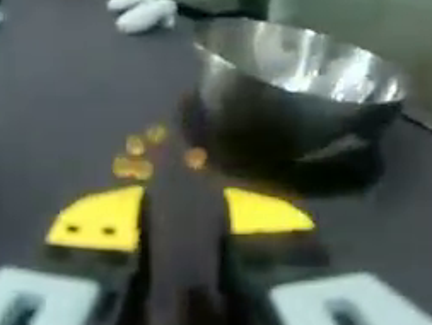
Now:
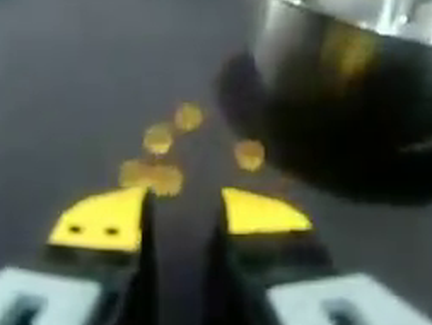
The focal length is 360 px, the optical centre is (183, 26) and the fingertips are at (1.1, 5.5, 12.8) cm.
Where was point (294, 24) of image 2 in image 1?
[225, 76]
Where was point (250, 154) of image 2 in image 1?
[195, 157]
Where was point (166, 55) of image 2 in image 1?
[138, 89]
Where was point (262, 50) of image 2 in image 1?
[207, 90]
